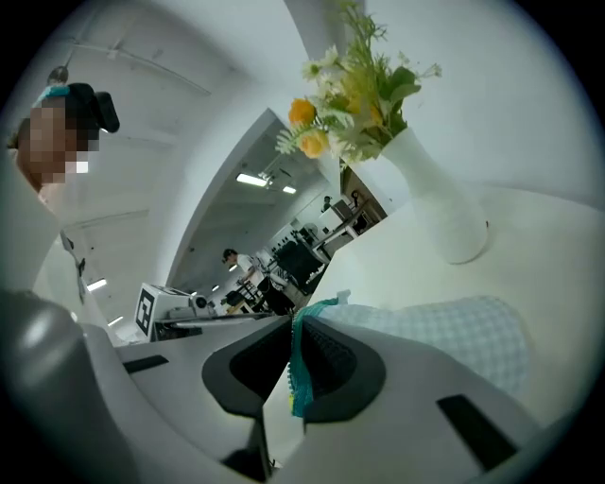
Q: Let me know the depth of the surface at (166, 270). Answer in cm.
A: 221.2 cm.
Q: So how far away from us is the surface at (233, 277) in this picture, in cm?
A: 443.0 cm.
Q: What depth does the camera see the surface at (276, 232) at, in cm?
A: 483.2 cm.
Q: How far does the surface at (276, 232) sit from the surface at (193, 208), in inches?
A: 129.3 in.
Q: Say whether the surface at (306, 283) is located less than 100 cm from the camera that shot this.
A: No.
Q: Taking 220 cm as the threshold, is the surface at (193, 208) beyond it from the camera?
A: No.
